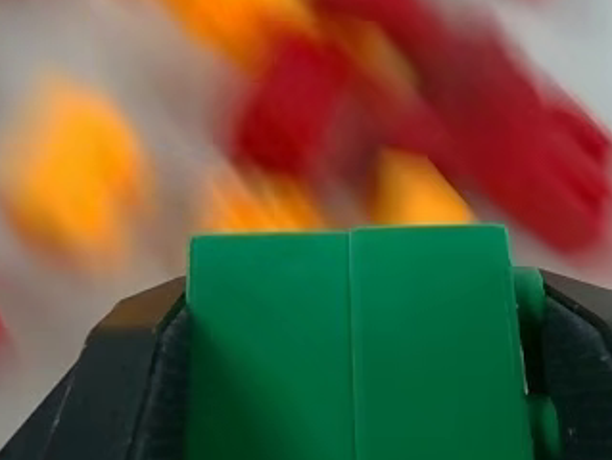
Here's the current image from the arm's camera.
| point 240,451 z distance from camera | 83 millimeters |
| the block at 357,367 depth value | 85 millimeters |
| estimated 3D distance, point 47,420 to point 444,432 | 41 millimeters |
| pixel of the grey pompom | no grey pompom visible |
